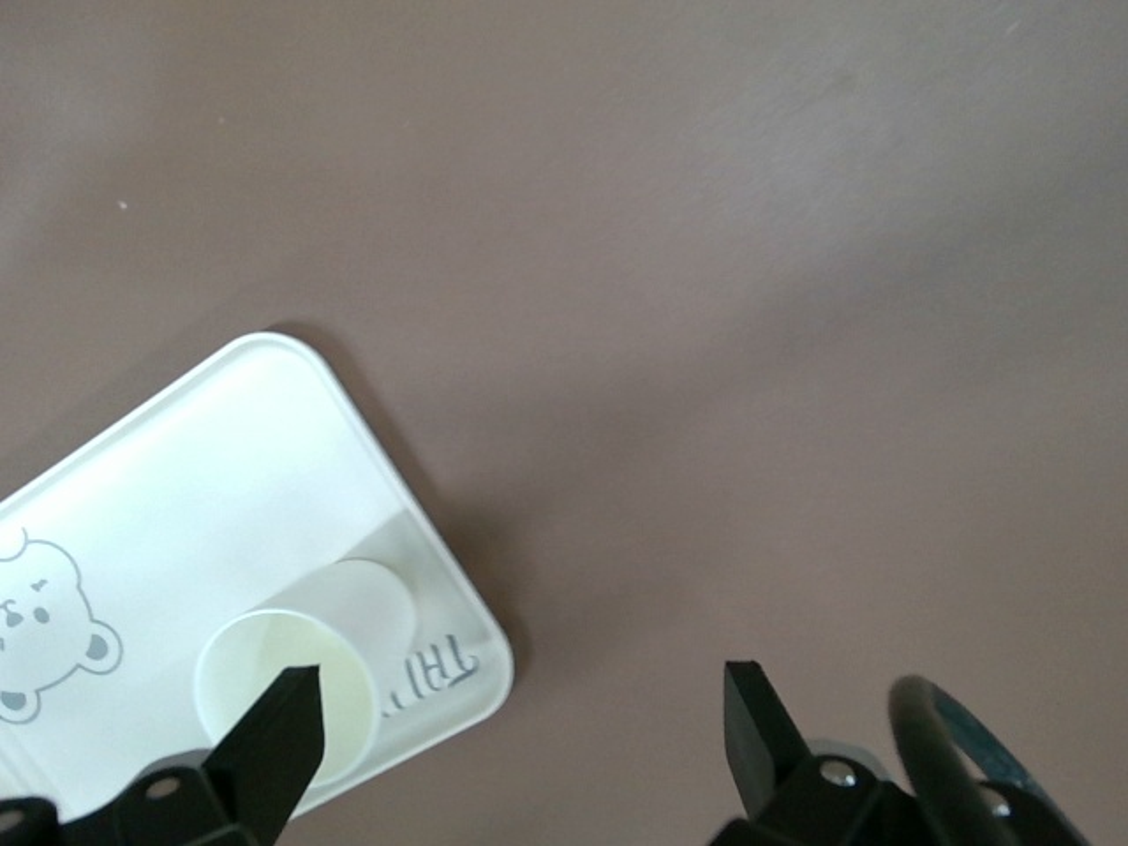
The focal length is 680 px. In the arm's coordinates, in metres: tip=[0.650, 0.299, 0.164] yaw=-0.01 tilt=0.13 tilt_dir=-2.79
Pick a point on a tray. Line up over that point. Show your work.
Tray: at (194, 496)
Where the gripper would land: (585, 494)
Offset right in the picture: about -0.195 m
Offset up in the picture: about -0.002 m
Picture right, in the arm's axes = (cos(yaw), sin(yaw)) = (cos(-0.01), sin(-0.01)) = (1.000, -0.010)
Picture up, in the arm's axes = (-sin(yaw), cos(yaw)) = (0.010, 1.000)
Move = offset right * picture right + offset up * picture up = -0.195 * (1.000, -0.010) + (-0.002) * (0.010, 1.000) = (-0.195, 0.000) m
New position = tip + move = (0.650, 0.299) + (-0.195, 0.000) = (0.455, 0.299) m
Length of the move = sqrt((-0.195)^2 + 0.000^2) = 0.195 m
Already lined up (within 0.02 m)? 0.195 >= 0.02, so no
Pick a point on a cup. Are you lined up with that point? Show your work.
Cup: at (346, 695)
Where the gripper would land: (585, 494)
Offset right in the picture: about -0.083 m
Offset up in the picture: about -0.057 m
Picture right, in the arm's axes = (cos(yaw), sin(yaw)) = (cos(-0.01), sin(-0.01)) = (1.000, -0.010)
Picture up, in the arm's axes = (-sin(yaw), cos(yaw)) = (0.010, 1.000)
Move = offset right * picture right + offset up * picture up = -0.083 * (1.000, -0.010) + (-0.057) * (0.010, 1.000) = (-0.084, -0.056) m
New position = tip + move = (0.650, 0.299) + (-0.084, -0.056) = (0.566, 0.243) m
Length of the move = sqrt((-0.084)^2 + (-0.056)^2) = 0.101 m
Lined up (within 0.02 m)? 0.101 >= 0.02, so no
